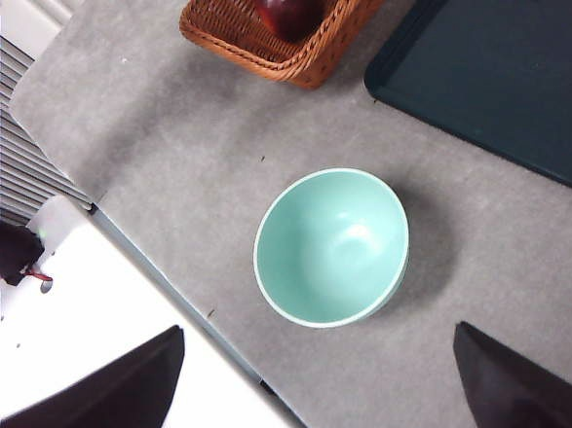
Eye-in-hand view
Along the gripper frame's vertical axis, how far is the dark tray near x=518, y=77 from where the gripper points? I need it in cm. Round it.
up 6 centimeters
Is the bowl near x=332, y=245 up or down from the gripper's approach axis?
down
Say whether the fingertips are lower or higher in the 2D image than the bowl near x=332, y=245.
lower
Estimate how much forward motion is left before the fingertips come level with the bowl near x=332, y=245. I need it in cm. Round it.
24 centimeters
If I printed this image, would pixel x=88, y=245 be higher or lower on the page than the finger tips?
higher
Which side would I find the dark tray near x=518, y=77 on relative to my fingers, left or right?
right
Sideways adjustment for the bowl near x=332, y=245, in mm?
right 11 millimeters
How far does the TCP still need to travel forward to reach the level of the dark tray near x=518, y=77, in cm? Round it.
28 centimeters
